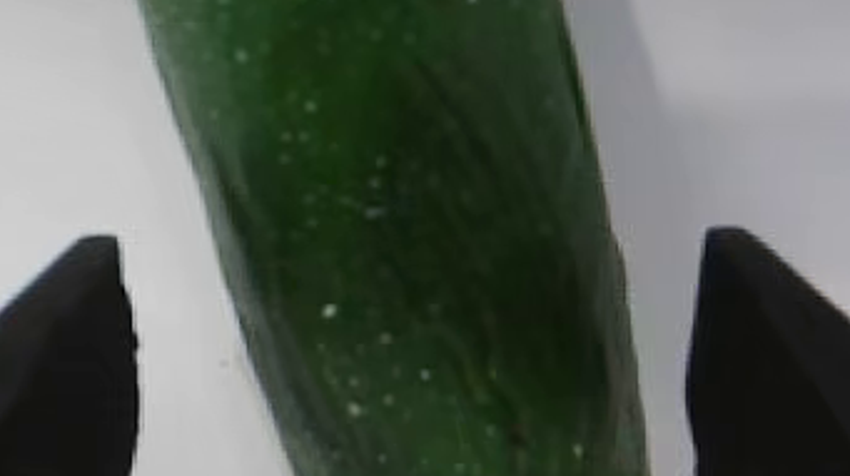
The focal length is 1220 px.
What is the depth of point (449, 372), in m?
0.117
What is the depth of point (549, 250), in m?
0.120
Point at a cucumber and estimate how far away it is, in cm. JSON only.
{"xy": [370, 155], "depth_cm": 11.1}
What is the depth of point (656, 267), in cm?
16.6
